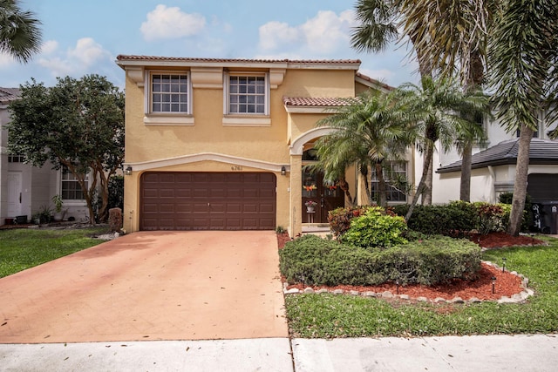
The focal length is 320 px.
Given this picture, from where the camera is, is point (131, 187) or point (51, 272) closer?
point (51, 272)

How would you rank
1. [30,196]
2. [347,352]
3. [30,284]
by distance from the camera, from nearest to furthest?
[347,352] < [30,284] < [30,196]

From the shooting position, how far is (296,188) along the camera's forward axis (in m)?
11.1

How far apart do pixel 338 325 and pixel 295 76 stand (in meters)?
10.9

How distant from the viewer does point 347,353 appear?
3877 millimetres

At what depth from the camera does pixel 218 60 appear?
12531mm

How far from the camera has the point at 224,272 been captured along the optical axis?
740 cm

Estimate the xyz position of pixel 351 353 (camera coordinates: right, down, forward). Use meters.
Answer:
(0.89, 2.05, 3.88)

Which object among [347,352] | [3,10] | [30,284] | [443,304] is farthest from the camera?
[3,10]

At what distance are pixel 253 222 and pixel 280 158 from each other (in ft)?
9.41

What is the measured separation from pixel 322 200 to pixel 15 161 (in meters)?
15.0

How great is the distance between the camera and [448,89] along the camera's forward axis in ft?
25.7

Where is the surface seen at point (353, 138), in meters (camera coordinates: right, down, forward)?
(1.98, -1.25, 8.42)

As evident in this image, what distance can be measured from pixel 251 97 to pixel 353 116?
20.4 ft

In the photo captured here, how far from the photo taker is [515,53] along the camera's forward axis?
19.8ft

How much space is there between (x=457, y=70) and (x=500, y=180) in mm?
8981

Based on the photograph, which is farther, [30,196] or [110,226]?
[30,196]

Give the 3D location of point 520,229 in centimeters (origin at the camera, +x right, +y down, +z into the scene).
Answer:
(836, 151, 1098)

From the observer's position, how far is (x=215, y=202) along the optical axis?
42.5 ft

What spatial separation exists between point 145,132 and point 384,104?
30.8 feet

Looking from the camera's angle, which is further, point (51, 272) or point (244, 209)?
point (244, 209)

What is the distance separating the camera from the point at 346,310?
193 inches

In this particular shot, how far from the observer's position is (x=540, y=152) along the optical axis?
13594mm
